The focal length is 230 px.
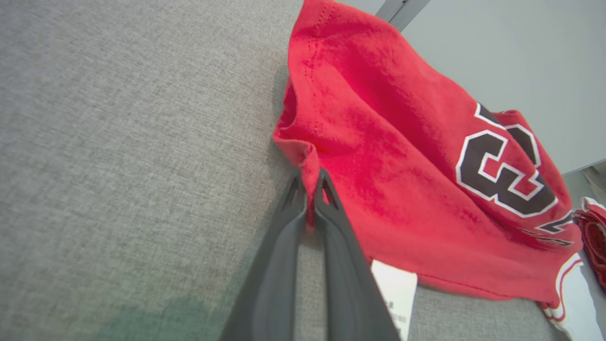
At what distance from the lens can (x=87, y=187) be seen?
0.085m

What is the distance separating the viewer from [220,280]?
0.305ft

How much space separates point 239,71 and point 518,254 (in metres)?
0.273

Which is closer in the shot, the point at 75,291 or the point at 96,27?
the point at 75,291

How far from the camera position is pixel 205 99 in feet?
0.414

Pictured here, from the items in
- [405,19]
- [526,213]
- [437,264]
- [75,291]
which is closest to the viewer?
[75,291]

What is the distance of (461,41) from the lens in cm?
54.3

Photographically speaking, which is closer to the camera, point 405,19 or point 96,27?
point 96,27

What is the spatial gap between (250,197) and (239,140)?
3.2 centimetres

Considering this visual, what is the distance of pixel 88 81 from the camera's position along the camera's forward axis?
101 mm

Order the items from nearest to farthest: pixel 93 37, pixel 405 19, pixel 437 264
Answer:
pixel 93 37 → pixel 437 264 → pixel 405 19

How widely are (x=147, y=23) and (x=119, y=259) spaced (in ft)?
0.429

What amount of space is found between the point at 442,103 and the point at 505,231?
0.132m

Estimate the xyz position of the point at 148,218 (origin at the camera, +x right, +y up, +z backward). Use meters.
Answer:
(-0.062, -0.022, -0.090)

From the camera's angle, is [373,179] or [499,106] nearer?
[373,179]

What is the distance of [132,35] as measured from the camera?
12.3cm

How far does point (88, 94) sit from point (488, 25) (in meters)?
0.718

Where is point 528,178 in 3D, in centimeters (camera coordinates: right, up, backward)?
(16.0, -1.1, -15.8)

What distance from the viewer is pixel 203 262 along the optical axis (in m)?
0.093

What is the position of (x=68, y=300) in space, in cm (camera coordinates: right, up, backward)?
(-7.7, -4.5, -7.0)

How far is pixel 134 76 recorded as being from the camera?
113mm

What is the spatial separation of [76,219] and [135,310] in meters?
0.039

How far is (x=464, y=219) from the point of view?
0.167 meters
